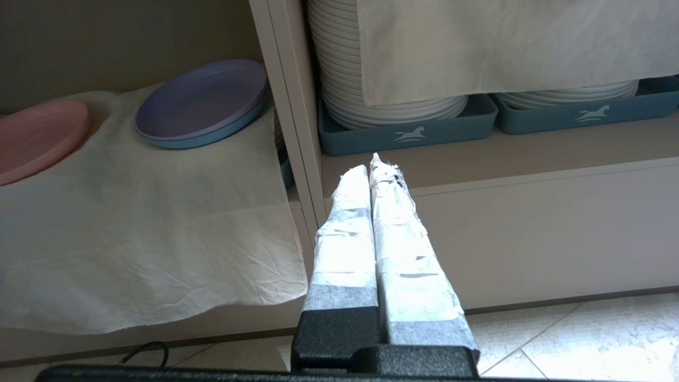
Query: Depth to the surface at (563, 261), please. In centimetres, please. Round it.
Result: I'd estimate 57 cm.
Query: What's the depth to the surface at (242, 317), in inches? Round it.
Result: It's about 25 in away.
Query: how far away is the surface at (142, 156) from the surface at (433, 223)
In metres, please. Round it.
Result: It comes to 0.40 m.
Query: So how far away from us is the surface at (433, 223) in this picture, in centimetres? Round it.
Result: Maybe 48 cm.
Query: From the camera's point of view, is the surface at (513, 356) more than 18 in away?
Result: Yep
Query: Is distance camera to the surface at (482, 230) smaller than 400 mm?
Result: Nope
